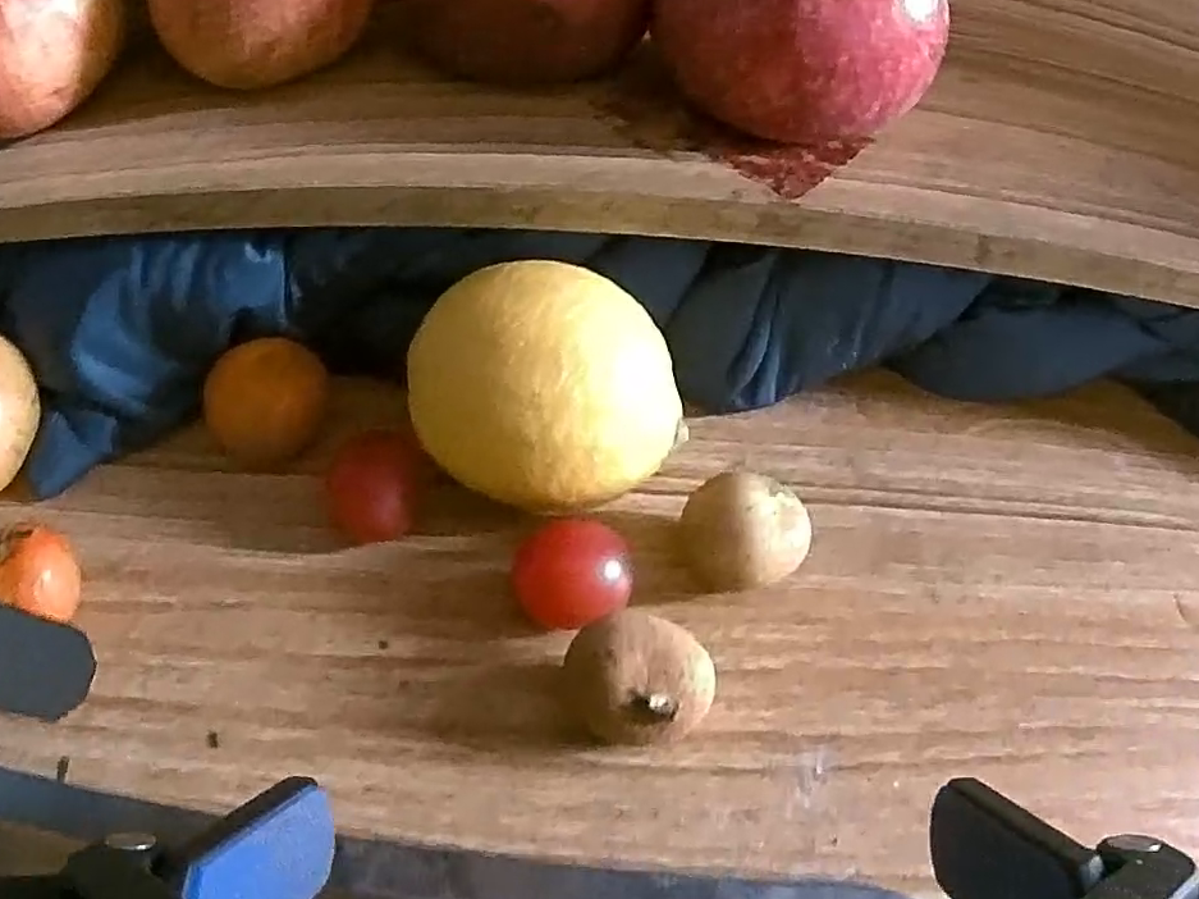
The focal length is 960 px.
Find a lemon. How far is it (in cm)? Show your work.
Position in the image: (545, 401)
Edges: (408, 386), (676, 386)
Size in pixels = 676 − 408 = 268 px
Physical size ≈ 5.9 cm
Depth = focal length × physical size / size in pixels = 960 × 5.9 / 268 = 21.1 cm
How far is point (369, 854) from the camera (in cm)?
16.2
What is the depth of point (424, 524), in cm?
22.4
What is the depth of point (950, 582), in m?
0.223
